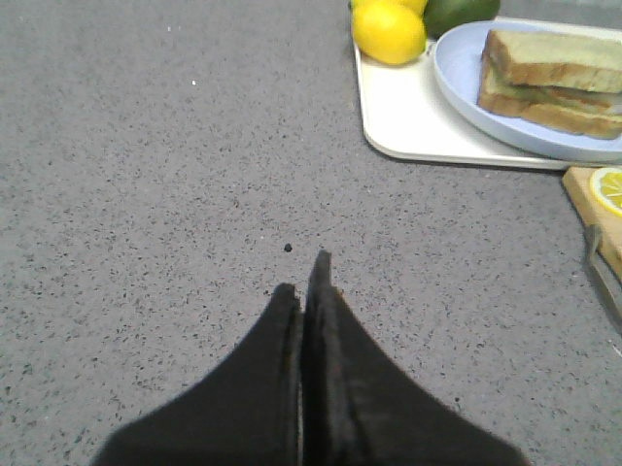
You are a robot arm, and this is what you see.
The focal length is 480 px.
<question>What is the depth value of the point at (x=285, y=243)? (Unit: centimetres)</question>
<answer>33.3 centimetres.</answer>
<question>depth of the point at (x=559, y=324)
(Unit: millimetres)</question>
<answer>310 millimetres.</answer>
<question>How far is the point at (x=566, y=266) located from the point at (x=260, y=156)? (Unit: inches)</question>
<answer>9.6 inches.</answer>
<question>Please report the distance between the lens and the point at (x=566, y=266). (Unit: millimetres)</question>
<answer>344 millimetres.</answer>
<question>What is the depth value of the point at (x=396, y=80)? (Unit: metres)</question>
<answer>0.492 metres.</answer>
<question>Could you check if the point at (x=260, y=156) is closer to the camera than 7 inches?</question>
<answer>Nope.</answer>
